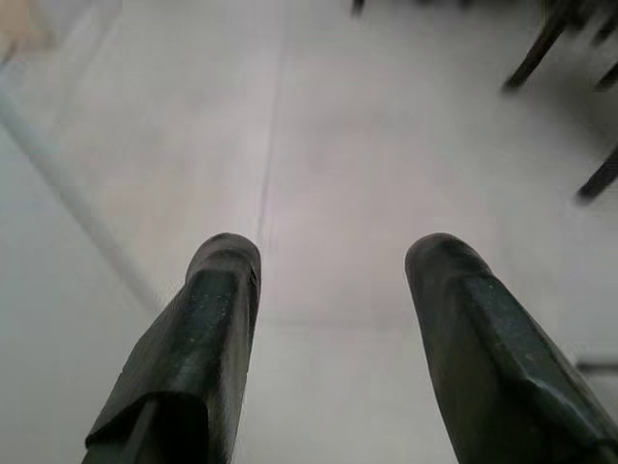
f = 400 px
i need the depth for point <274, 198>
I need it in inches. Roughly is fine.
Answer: 36 inches
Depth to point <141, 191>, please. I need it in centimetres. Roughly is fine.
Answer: 89 centimetres
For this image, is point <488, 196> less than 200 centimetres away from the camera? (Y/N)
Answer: Y
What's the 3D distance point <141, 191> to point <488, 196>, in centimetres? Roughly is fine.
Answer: 81 centimetres
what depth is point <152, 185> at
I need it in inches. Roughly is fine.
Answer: 35 inches
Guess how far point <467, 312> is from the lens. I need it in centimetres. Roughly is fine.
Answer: 7 centimetres
